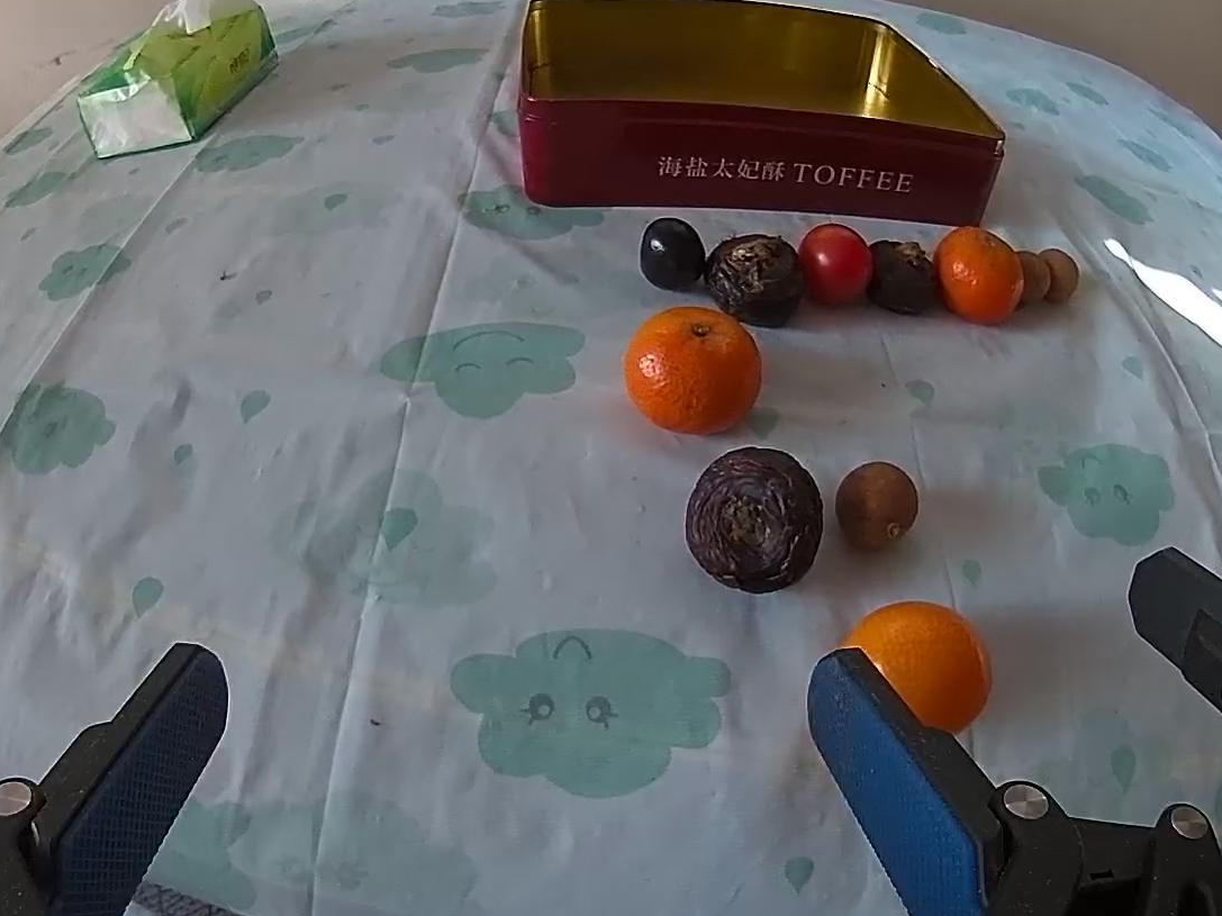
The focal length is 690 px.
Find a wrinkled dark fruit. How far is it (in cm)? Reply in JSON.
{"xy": [758, 505], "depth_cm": 16.8}
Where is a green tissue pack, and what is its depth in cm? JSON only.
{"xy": [189, 69], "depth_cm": 36.3}
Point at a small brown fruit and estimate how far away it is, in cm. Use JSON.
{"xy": [877, 500], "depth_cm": 16.9}
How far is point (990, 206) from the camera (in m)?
0.288
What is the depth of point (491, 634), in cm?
17.8
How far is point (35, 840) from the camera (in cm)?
5.6
